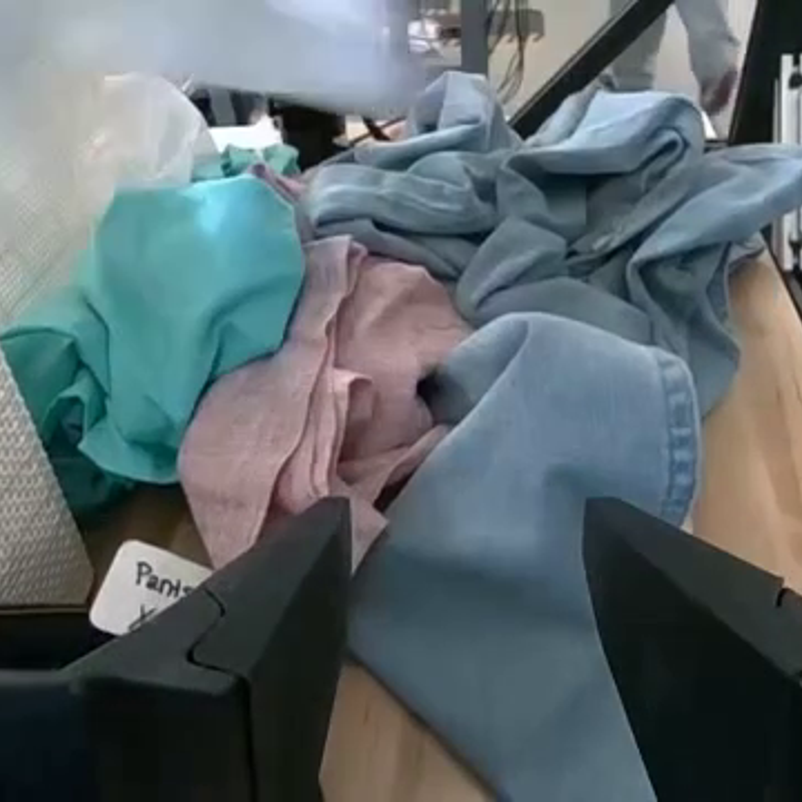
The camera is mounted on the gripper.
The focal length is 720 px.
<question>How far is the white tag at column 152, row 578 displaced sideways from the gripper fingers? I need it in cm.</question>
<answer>For the white tag at column 152, row 578: 11.0 centimetres left.</answer>
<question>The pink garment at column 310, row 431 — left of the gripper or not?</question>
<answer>yes</answer>
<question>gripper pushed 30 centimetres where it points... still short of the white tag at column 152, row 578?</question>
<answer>no</answer>
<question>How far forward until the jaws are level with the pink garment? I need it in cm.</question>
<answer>Estimated 17.5 centimetres.</answer>
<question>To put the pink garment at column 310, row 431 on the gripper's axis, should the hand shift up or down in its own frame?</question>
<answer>You'd move down.</answer>
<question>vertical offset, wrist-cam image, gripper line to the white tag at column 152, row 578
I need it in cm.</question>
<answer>Looks like 10.0 centimetres down.</answer>
